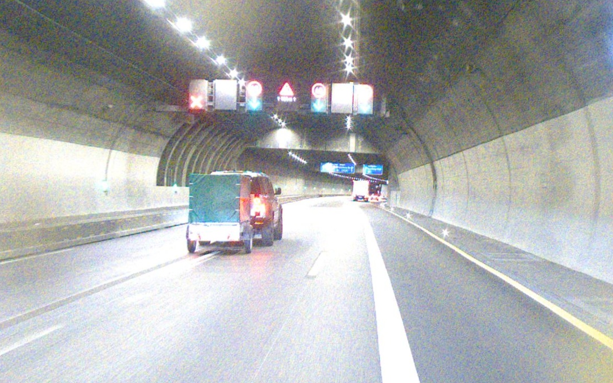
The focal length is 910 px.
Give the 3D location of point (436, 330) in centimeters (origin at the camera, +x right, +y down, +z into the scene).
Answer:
(140, 142, 972)

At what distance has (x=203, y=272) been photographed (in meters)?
16.4

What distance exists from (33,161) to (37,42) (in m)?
7.11

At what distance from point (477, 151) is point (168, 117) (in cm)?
2500

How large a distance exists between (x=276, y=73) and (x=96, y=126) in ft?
53.8

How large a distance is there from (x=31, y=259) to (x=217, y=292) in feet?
24.6

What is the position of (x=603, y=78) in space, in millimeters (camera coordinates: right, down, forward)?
(4999, -1807, 14959)

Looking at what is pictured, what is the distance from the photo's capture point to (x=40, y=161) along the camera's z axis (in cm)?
3655

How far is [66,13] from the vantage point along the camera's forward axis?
95.7 feet

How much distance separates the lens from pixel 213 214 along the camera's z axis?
1984 cm

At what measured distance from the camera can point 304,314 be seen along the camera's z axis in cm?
1098

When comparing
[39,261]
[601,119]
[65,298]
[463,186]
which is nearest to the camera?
[65,298]

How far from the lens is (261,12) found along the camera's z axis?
36.9m

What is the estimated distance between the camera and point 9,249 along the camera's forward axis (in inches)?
743

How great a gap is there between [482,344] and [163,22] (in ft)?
91.9

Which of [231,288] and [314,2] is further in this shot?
[314,2]

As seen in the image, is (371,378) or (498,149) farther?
(498,149)

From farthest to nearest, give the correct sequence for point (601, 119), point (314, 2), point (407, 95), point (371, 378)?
point (407, 95) → point (314, 2) → point (601, 119) → point (371, 378)

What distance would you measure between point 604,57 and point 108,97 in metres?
29.4

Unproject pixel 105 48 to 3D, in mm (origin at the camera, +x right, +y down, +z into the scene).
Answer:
(-7437, -5102, 34842)

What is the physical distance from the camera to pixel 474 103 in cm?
2912

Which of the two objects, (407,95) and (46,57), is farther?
(407,95)

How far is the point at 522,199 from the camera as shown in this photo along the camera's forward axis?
24.8m
